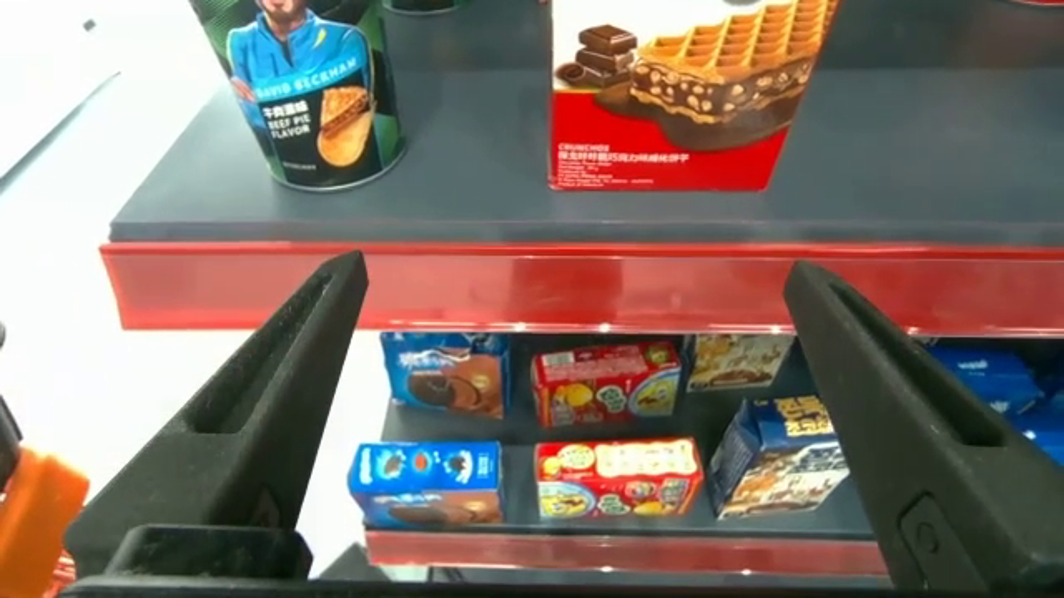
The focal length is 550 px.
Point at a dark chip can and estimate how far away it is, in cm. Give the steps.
Location: (316, 83)
Endpoints: (238, 100), (389, 71)
Apparent size = sqrt((389 - 238)^2 + (100 - 71)^2) = 154 px
Physical size: about 6.4 cm
Depth = focal length * physical size / apparent size = 550 * 6.4 / 154 = 22.9 cm
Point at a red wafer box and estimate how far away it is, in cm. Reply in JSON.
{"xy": [682, 92], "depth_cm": 20.7}
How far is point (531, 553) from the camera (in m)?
0.542
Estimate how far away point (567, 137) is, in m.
0.225
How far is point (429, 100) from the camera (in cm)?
29.9
